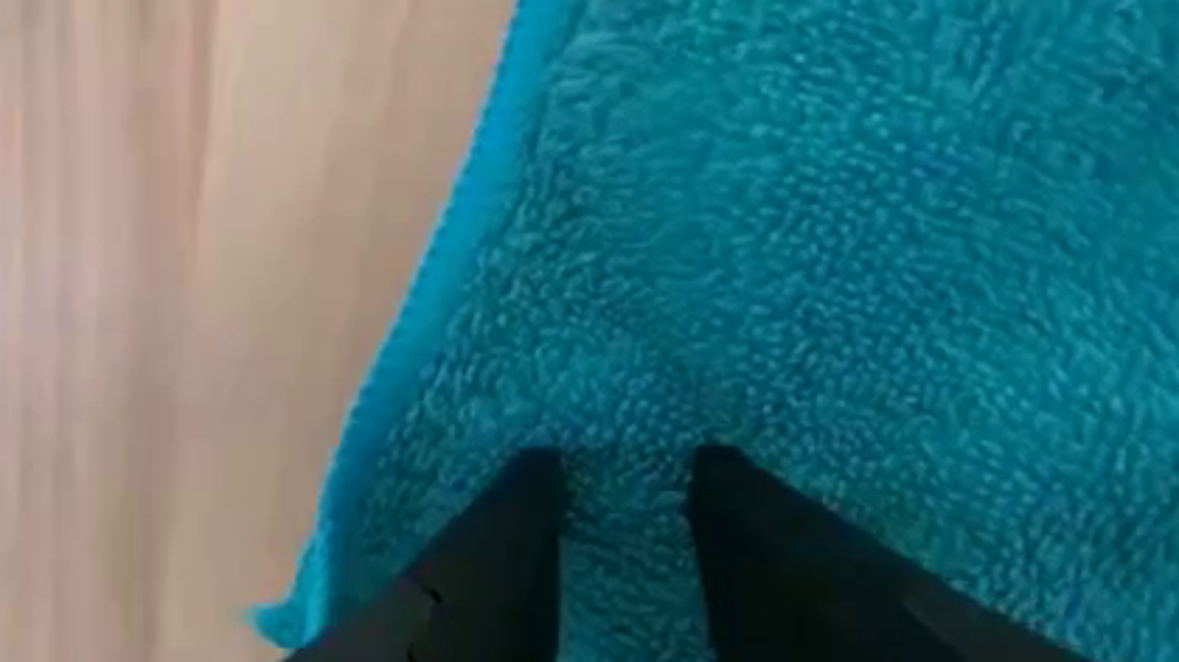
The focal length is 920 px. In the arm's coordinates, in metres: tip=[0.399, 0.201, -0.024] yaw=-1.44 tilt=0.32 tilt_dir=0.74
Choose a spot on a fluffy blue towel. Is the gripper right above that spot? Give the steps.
Fluffy blue towel: pixel (1017, 262)
Spot straight below the gripper: (653, 498)
Error right in the picture ≈ 0.037 m
Error up in the picture ≈ 0.028 m
Picture right, in the arm's axes = (cos(yaw), sin(yaw)) = (cos(-1.44), sin(-1.44)) = (0.130, -0.991)
Picture up, in the arm's axes = (-sin(yaw), cos(yaw)) = (0.991, 0.130)
Move = error right × picture right + error up × picture up = 0.037 × (0.130, -0.991) + 0.028 × (0.991, 0.130) = (0.033, -0.033) m
New position = tip + move = (0.399, 0.201) + (0.033, -0.033) = (0.432, 0.168) m
Distance to move = √(0.033² + (-0.033)²) = 0.047 m
Lined up (within 0.02 m)? 0.047 ≥ 0.02, so no
